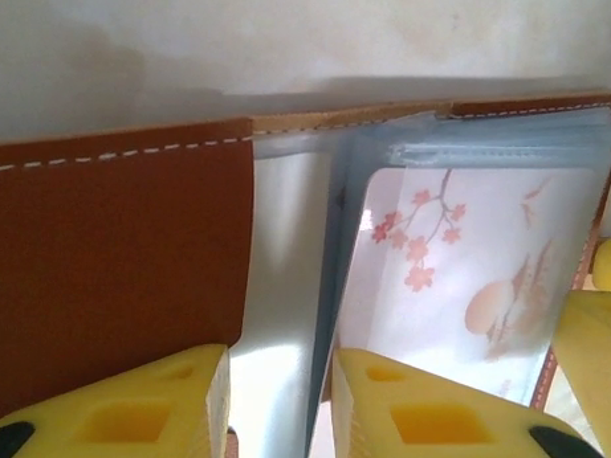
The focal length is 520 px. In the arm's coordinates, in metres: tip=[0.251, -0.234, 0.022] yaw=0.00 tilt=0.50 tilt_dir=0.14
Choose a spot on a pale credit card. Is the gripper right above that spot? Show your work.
Pale credit card: pixel (457, 257)
Where the gripper would land: (258, 343)
Gap right in the picture ~ 0.035 m
Gap up in the picture ~ 0.017 m
Picture right, in the arm's axes = (cos(yaw), sin(yaw)) = (cos(0.00), sin(0.00)) = (1.000, 0.000)
Picture up, in the arm's axes = (-sin(yaw), cos(yaw)) = (0.000, 1.000)
Move = gap right * picture right + gap up * picture up = 0.035 * (1.000, 0.000) + 0.017 * (0.000, 1.000) = (0.035, 0.017) m
Target = tip + move = (0.251, -0.234) + (0.035, 0.017) = (0.286, -0.217) m
Distance to move = sqrt(0.035**2 + 0.017**2) = 0.039 m
Lined up (within 0.02 m)? 0.039 >= 0.02, so no
